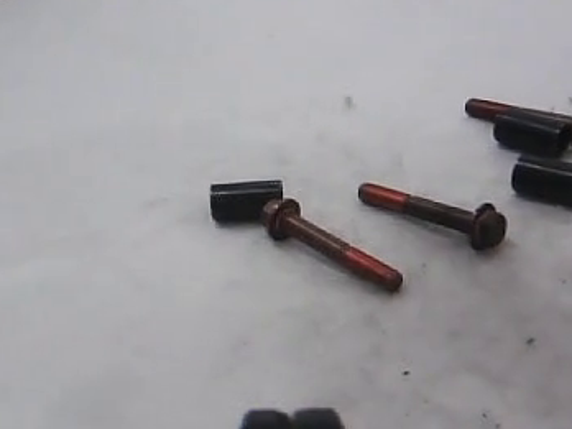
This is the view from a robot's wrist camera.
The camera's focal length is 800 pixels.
From the camera, how far is the point at column 104, row 207?
=> 411 millimeters
Guess how far the point at column 265, row 364 is from the lens.
=> 306 millimeters
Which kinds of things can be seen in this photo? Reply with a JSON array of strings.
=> ["reddish-brown bolts", "black cylindrical sleeves", "whitish surface", "dark gripper tips"]
What's the depth of the point at column 84, row 314 in this frame?
=> 341 millimeters
How far is the end sleeve @ column 247, row 201 from where the picture was taken?
=> 380 millimeters
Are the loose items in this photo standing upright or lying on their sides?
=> They are all lying on their sides.
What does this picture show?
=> Several reddish-brown bolts and black cylindrical sleeves lie scattered on a whitish surface, with dark gripper tips at the bottom edge.
